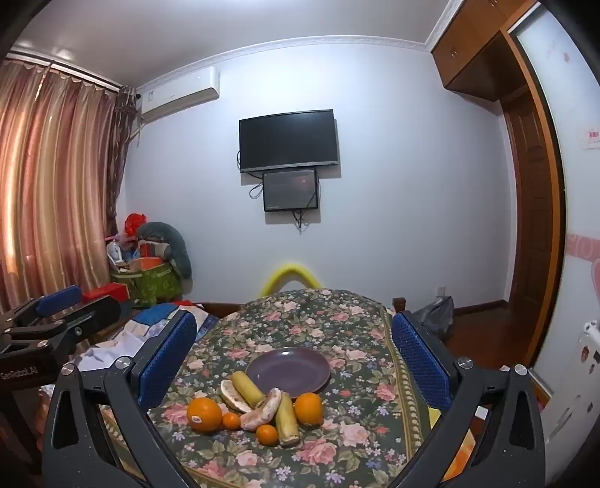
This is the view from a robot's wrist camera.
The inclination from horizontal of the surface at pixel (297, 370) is 6°.
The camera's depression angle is 6°.
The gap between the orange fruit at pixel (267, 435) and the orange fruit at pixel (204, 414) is 65 millimeters.
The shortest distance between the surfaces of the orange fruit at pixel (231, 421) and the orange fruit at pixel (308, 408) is 98 millimeters.
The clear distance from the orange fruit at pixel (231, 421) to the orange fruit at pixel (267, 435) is 44 millimeters.
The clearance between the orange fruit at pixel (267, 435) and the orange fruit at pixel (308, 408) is 48 millimeters.
